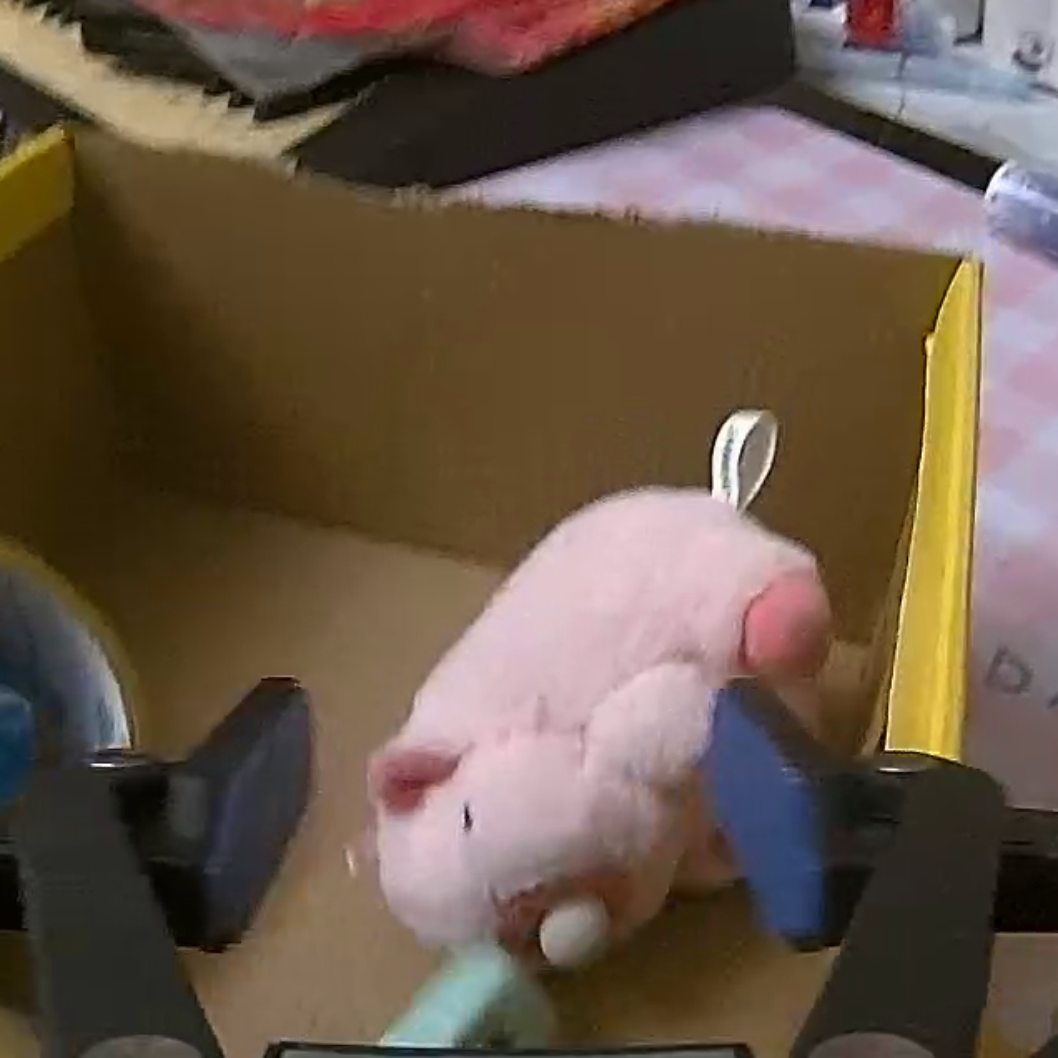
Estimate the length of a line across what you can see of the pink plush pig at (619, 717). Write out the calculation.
Real size ≈ 10.1 cm
Edge pixels: (462, 946), (754, 523)
Apparent size = √((754 − 462)² + (946 − 523)²) = 514 px
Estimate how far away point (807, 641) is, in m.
0.224
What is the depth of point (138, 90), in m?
0.641
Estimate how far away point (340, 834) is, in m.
0.275
